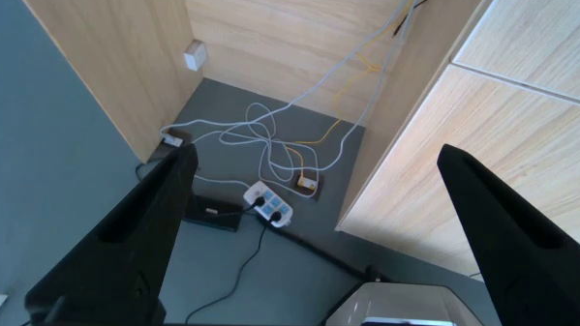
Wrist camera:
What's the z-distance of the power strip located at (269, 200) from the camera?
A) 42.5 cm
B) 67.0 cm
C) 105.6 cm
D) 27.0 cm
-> C
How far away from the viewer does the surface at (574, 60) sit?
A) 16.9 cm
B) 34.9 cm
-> B
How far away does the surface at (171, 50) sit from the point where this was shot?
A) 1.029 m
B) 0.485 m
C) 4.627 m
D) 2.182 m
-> A
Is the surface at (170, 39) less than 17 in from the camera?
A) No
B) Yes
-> A
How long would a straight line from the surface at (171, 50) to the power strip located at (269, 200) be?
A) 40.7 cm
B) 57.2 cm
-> B
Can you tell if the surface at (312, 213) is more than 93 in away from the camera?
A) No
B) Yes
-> A
